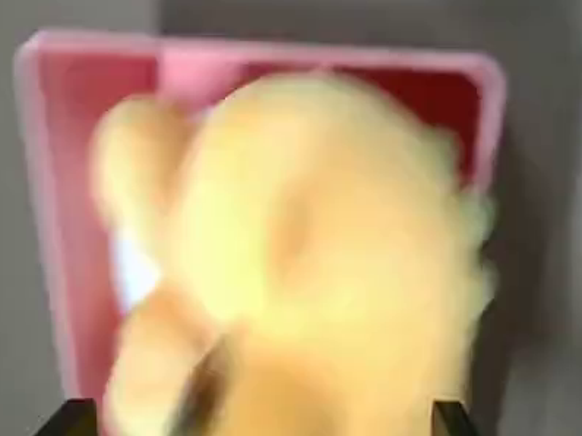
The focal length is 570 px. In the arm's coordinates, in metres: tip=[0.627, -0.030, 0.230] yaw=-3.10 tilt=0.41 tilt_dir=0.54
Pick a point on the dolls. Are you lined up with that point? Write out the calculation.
Dolls: at (310, 246)
Spot straight below the gripper: (330, 321)
Gap right in the image ≈ -0.011 m
Gap up in the image ≈ 0.023 m
Image right, in the arm's axes = (cos(yaw), sin(yaw)) = (cos(-3.10), sin(-3.10)) = (-0.999, -0.042)
Image up, in the arm's axes = (-sin(yaw), cos(yaw)) = (0.042, -0.999)
Move = gap right × image right + gap up × image up = -0.011 × (-0.999, -0.042) + 0.023 × (0.042, -0.999) = (0.012, -0.023) m
New position = tip + move = (0.627, -0.030) + (0.012, -0.023) = (0.639, -0.053) m
Length of the move = √(0.012² + (-0.023)²) = 0.026 m
Lined up (within 0.02 m)? 0.026 ≥ 0.02, so no
